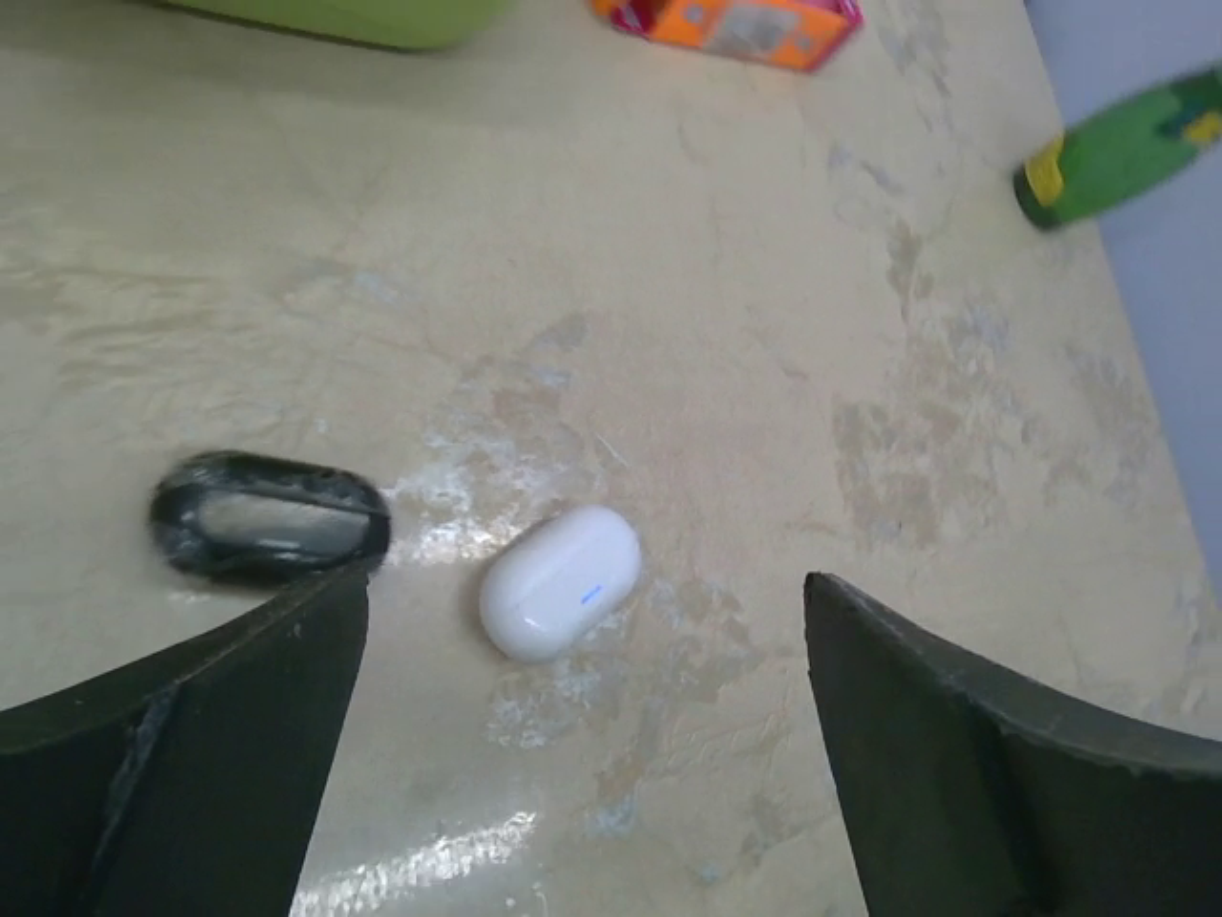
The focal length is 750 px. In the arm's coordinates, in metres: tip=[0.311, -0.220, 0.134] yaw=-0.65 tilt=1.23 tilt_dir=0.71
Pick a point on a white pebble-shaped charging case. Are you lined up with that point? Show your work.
White pebble-shaped charging case: at (575, 568)
Spot straight below the gripper: (410, 640)
Offset right in the picture ~ 0.050 m
Offset up in the picture ~ 0.025 m
Picture right, in the arm's axes = (cos(yaw), sin(yaw)) = (cos(-0.65), sin(-0.65)) = (0.796, -0.605)
Picture up, in the arm's axes = (-sin(yaw), cos(yaw)) = (0.605, 0.796)
Move = offset right * picture right + offset up * picture up = 0.050 * (0.796, -0.605) + 0.025 * (0.605, 0.796) = (0.055, -0.010) m
Goal = tip + move = (0.311, -0.220) + (0.055, -0.010) = (0.366, -0.230) m
Length of the move = sqrt(0.055**2 + (-0.010)**2) = 0.056 m
Lined up (within 0.02 m)? 0.056 >= 0.02, so no
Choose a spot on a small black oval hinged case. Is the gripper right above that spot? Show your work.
Small black oval hinged case: at (235, 516)
Spot straight below the gripper: (410, 640)
Offset right in the picture ~ -0.060 m
Offset up in the picture ~ 0.029 m
Picture right, in the arm's axes = (cos(yaw), sin(yaw)) = (cos(-0.65), sin(-0.65)) = (0.796, -0.605)
Picture up, in the arm's axes = (-sin(yaw), cos(yaw)) = (0.605, 0.796)
Move = offset right * picture right + offset up * picture up = -0.060 * (0.796, -0.605) + 0.029 * (0.605, 0.796) = (-0.030, 0.059) m
Goal = tip + move = (0.311, -0.220) + (-0.030, 0.059) = (0.281, -0.161) m
Length of the move = sqrt((-0.030)**2 + 0.059**2) = 0.066 m
Lined up (within 0.02 m)? 0.066 >= 0.02, so no
